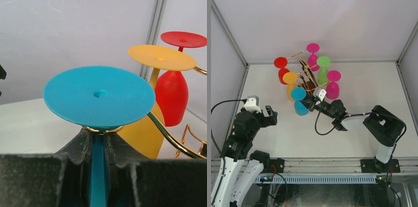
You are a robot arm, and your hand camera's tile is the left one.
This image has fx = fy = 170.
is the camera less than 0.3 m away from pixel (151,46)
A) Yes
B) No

A

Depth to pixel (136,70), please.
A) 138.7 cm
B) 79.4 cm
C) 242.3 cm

B

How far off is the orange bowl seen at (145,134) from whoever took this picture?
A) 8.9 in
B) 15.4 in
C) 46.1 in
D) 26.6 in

A

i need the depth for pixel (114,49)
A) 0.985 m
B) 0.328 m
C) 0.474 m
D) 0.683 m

D

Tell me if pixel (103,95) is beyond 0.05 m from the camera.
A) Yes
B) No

A

